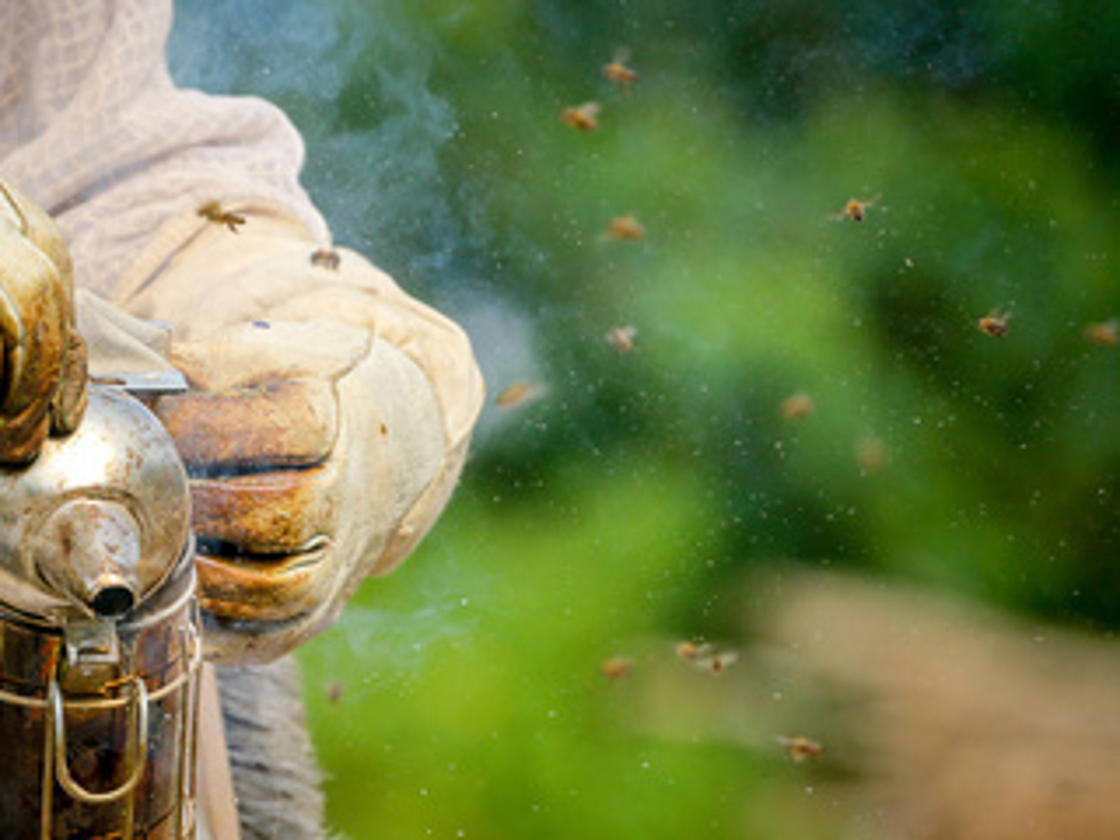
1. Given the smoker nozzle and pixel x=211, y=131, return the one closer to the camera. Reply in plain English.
Going with the smoker nozzle.
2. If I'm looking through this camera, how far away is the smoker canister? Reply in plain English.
112 cm, roughly.
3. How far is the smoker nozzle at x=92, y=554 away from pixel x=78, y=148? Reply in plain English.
About 51 cm, straight-line.
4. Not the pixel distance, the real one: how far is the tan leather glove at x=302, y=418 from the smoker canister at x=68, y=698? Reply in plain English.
It comes to 22 cm.
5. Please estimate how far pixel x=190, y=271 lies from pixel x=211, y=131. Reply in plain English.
Somewhere around 11 cm.
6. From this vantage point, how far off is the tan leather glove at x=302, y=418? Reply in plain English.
Depth: 128 cm.
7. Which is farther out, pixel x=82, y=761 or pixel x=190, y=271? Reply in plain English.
I'd go with pixel x=190, y=271.
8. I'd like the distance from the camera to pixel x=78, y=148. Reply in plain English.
Somewhere near 152 cm.
